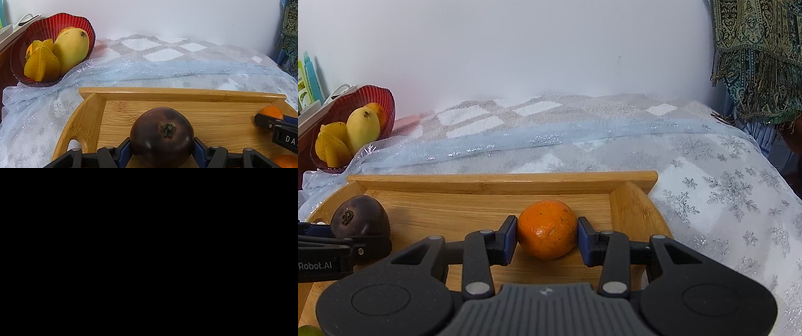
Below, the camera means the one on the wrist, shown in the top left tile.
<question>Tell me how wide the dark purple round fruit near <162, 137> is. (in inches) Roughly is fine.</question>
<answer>2</answer>
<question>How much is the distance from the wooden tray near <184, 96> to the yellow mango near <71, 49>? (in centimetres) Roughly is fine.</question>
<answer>22</answer>
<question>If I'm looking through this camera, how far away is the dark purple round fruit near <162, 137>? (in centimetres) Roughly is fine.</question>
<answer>13</answer>
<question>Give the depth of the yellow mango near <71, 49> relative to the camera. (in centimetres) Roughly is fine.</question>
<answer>24</answer>
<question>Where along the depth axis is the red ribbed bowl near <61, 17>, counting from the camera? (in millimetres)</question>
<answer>291</answer>
